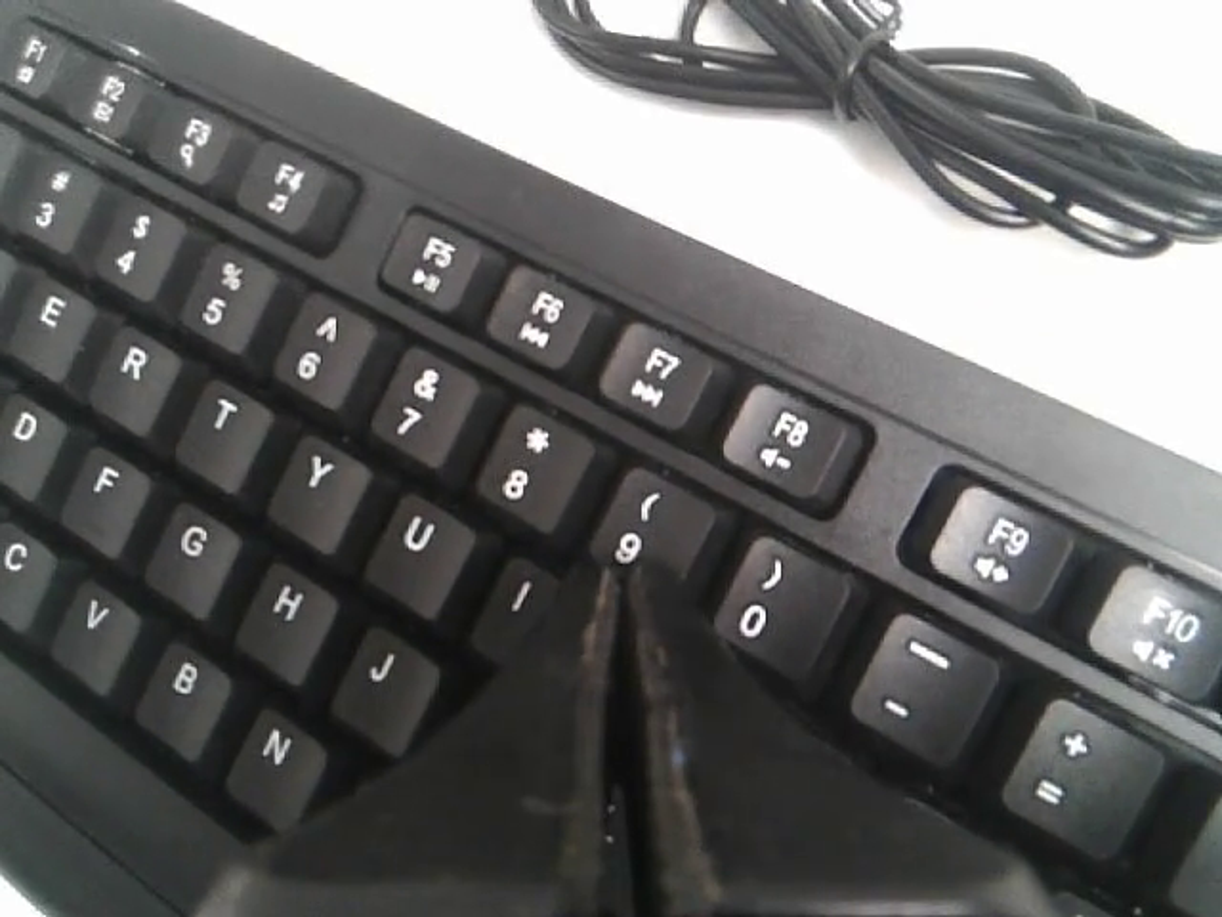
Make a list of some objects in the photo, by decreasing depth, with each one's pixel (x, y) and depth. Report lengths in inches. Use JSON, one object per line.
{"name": "black keyboard", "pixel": [319, 396], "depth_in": 5.6}
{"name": "black coiled cable", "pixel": [1005, 138], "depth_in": 5.1}

